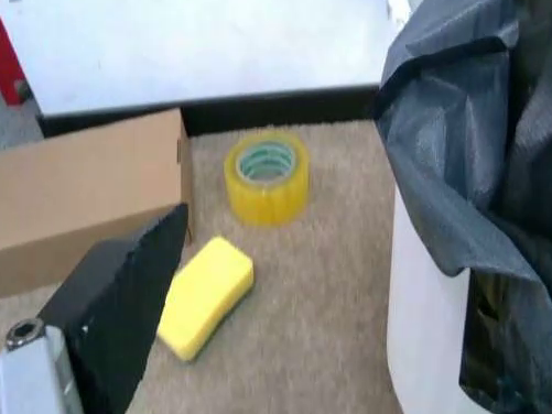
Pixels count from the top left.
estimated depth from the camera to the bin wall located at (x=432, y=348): 24 cm.
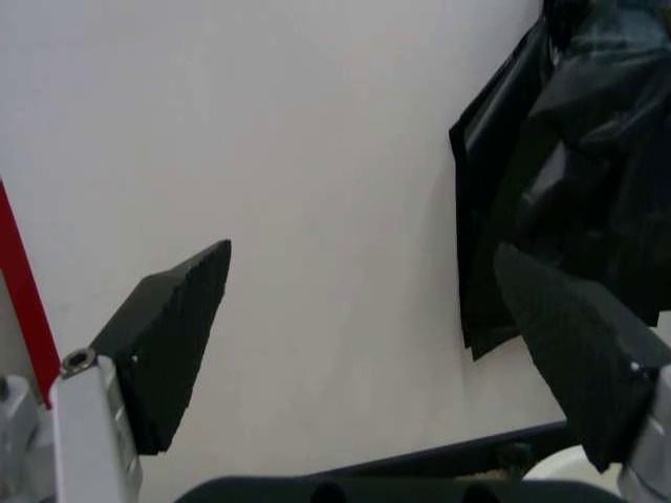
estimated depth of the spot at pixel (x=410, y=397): 57 cm.
